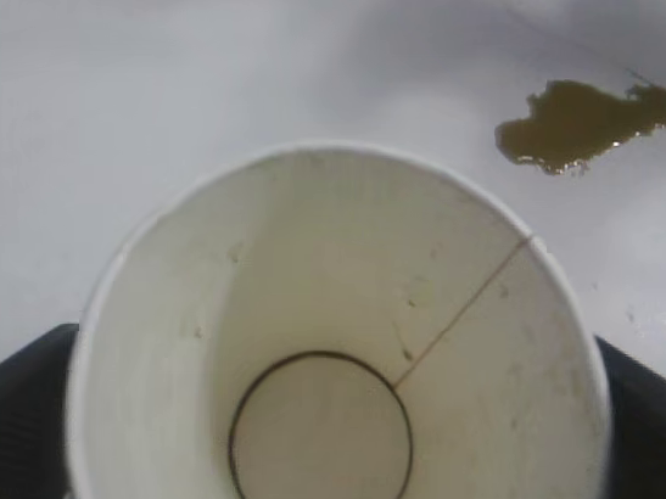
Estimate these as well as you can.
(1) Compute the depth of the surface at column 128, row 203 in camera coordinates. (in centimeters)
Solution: 22.0 centimeters.
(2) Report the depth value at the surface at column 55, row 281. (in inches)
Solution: 8.2 inches.
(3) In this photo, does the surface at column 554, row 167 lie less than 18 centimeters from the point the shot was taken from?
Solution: Nope.
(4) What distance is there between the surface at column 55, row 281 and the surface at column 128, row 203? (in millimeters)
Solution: 35 millimeters.
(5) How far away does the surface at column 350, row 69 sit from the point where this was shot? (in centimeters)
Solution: 25.1 centimeters.
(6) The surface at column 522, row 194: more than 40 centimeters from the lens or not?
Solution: Nope.
